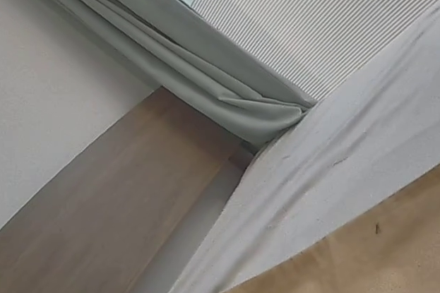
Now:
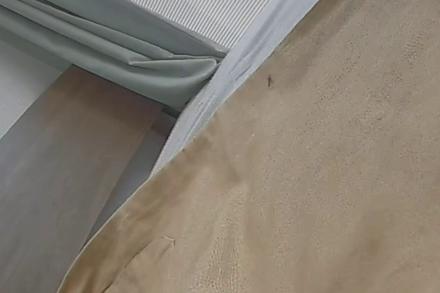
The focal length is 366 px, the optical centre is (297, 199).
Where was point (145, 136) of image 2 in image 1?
[222, 167]
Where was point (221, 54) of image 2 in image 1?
[306, 105]
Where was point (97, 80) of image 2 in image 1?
[185, 104]
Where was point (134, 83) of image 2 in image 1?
[220, 117]
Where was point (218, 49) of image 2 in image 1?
[304, 98]
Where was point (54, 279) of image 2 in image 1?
[116, 290]
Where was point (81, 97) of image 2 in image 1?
[167, 119]
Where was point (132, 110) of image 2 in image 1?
[213, 141]
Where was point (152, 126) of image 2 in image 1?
[229, 158]
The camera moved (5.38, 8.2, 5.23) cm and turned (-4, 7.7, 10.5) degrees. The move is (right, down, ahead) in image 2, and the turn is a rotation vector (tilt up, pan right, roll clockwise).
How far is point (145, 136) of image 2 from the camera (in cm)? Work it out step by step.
Same point in image 1: (222, 167)
Lens distortion: too large to triangulate
Depth ≈ 122.6 cm
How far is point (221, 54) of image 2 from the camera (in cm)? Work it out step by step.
Same point in image 1: (306, 105)
Lens distortion: too large to triangulate
Depth ≈ 117.4 cm
